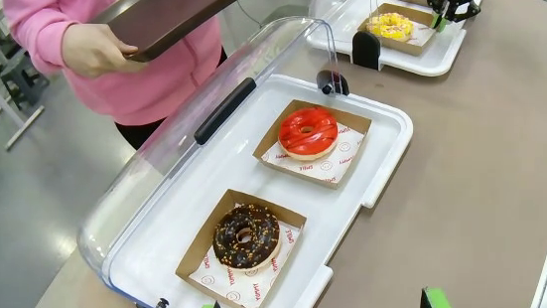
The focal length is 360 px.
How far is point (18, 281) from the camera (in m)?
1.550
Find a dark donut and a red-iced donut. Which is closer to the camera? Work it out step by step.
Dark donut: at (251, 221), depth ≈ 47.0 cm
Red-iced donut: at (309, 131), depth ≈ 54.2 cm
Depths: 47.0 < 54.2
Closer to the camera: dark donut
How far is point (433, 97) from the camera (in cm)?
59.3
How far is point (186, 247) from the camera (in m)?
0.495
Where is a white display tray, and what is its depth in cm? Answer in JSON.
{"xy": [141, 262], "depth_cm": 49.3}
